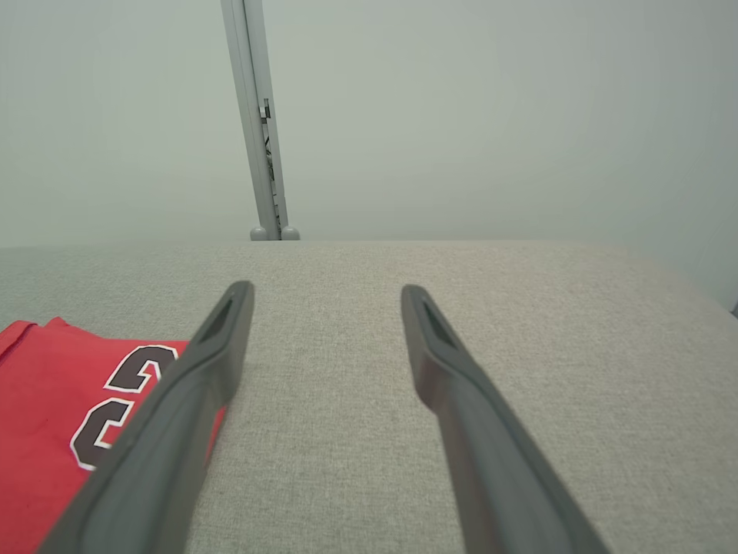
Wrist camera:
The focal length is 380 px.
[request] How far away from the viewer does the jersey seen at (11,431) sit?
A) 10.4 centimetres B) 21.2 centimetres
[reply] B)
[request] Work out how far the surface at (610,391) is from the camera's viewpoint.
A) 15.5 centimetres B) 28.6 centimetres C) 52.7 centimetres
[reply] B)
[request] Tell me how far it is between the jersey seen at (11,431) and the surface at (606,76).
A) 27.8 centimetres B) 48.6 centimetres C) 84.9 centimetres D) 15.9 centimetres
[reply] C)
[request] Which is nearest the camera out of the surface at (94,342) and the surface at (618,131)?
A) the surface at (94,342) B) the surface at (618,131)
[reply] A)
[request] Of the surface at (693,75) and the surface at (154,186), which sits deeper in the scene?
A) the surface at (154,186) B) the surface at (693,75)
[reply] A)
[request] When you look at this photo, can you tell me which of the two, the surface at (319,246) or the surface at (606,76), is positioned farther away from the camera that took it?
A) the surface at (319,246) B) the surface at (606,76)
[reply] B)
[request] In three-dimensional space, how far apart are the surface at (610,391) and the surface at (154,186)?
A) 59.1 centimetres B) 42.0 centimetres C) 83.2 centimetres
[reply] C)
